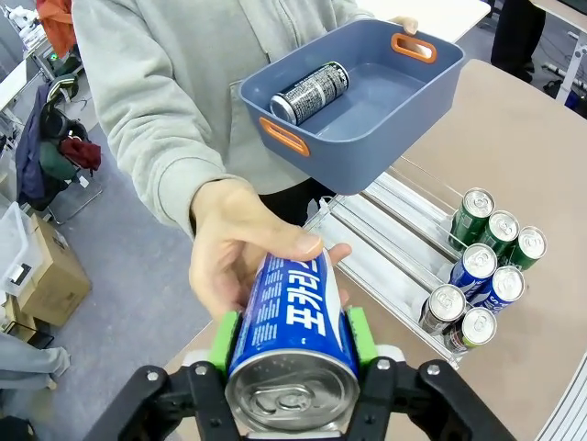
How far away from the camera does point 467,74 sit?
30.30 inches

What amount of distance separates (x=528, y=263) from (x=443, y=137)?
38.0cm

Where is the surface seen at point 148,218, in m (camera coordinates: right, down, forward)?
(-0.895, -0.037, 1.887)

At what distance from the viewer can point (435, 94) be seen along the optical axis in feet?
1.18

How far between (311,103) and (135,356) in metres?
1.58

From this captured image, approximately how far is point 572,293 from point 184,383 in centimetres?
68.0

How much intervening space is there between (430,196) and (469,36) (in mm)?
2504

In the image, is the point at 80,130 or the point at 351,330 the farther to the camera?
the point at 80,130

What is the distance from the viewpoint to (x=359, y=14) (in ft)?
1.75

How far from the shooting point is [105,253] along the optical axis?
6.003 feet

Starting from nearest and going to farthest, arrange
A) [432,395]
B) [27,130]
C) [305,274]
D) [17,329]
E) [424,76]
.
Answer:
[432,395]
[305,274]
[424,76]
[17,329]
[27,130]

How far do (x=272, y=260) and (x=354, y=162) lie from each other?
18.6 centimetres

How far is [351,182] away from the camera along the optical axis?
36.4 centimetres

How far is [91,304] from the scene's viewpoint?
1.67m

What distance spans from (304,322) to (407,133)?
1.053 ft

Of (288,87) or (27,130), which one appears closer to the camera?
(288,87)

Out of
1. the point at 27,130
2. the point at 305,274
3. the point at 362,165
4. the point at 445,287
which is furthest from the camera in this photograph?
the point at 27,130

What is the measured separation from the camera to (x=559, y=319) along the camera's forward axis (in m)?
0.45

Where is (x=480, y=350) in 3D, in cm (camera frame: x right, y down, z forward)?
(31.3, 21.3, 46.8)

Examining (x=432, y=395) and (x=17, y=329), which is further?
(x=17, y=329)

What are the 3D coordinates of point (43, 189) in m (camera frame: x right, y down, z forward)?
(-1.616, -0.222, 1.687)

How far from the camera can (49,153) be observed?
5.283 feet

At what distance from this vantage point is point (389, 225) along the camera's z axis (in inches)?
23.81
